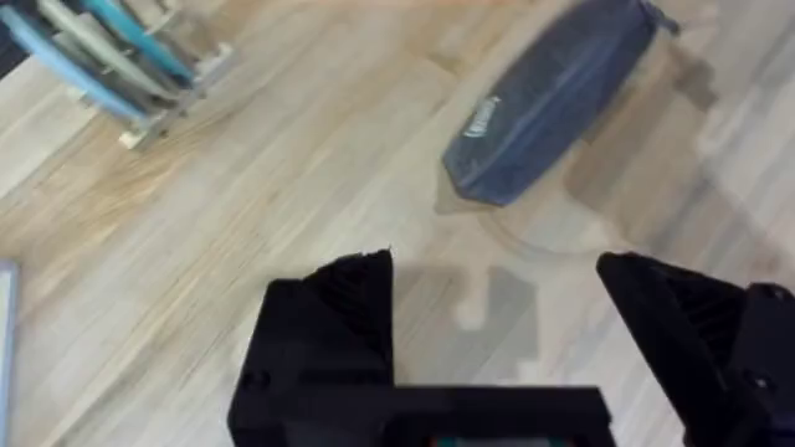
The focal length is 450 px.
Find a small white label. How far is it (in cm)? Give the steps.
Pixel: (478, 128)
Endpoints: (472, 137), (495, 97)
Apparent size = √((495 - 472)² + (137 - 97)²) = 46 px
Actual size ≈ 3.9 cm
Distance from the camera = focal length × actual size / apparent size = 450 × 3.9 / 46 = 38.2 cm
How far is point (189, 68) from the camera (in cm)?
39.3
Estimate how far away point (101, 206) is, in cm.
39.4
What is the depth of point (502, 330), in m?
0.40
